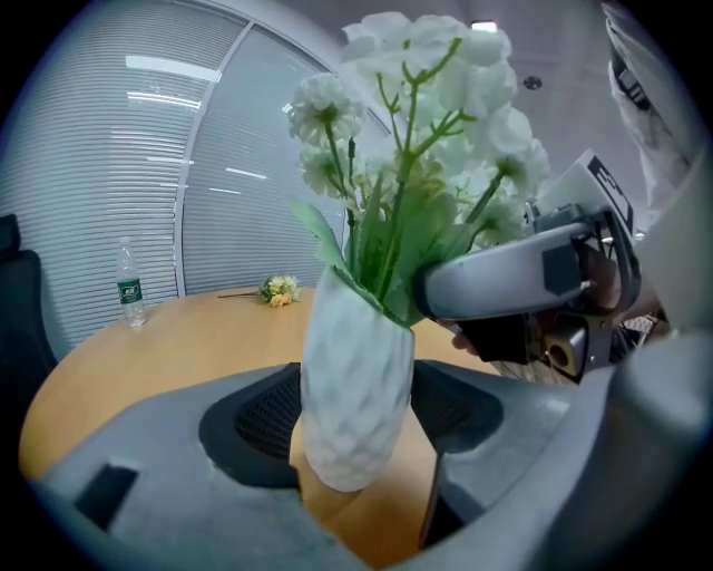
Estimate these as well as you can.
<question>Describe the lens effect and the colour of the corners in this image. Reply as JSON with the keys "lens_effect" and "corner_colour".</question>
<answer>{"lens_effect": "fisheye distortion", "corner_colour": "black"}</answer>
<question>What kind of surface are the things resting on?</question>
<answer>A light wooden table</answer>
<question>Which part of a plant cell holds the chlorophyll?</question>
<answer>The chloroplasts</answer>
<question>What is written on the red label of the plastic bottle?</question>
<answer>The bottle's label is green, not red.</answer>
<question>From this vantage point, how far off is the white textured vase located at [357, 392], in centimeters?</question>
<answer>6.6 cm</answer>
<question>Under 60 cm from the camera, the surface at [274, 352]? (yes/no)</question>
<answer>yes</answer>
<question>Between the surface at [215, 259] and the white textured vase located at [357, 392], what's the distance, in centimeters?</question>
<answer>91.4 cm</answer>
